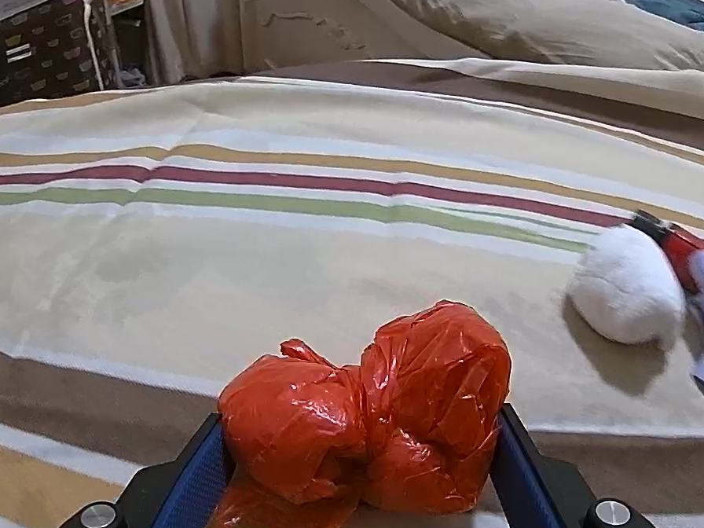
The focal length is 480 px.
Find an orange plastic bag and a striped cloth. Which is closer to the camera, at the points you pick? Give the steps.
Orange plastic bag: pixel (397, 431), depth ~ 10.0 cm
Striped cloth: pixel (39, 307), depth ~ 16.6 cm
Depths: 10.0 < 16.6
Closer: orange plastic bag
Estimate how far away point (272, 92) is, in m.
0.29
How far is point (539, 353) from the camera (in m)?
0.16
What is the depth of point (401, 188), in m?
0.22
